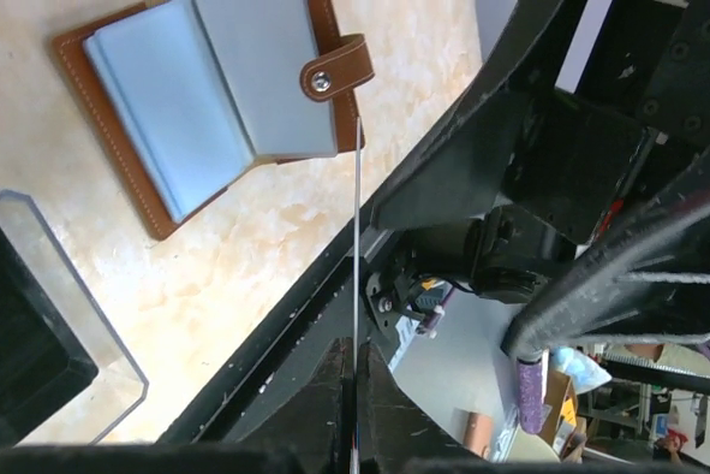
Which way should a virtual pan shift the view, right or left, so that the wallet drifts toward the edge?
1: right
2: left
1
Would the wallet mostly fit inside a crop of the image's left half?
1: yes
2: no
1
